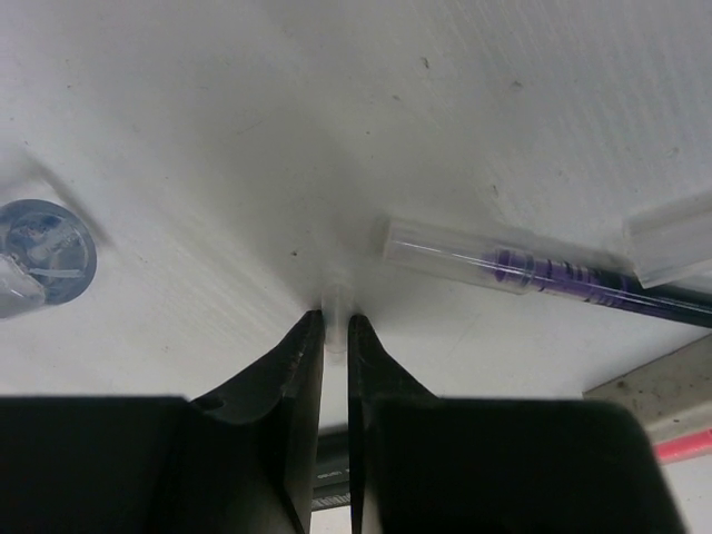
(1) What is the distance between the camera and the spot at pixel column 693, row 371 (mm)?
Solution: 129 mm.
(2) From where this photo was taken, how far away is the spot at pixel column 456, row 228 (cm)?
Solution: 11.8 cm.
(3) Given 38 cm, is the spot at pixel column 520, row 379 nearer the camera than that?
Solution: Yes.
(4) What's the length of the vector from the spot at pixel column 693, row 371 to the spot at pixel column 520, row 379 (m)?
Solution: 0.051 m.
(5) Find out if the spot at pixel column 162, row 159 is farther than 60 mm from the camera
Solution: Yes.
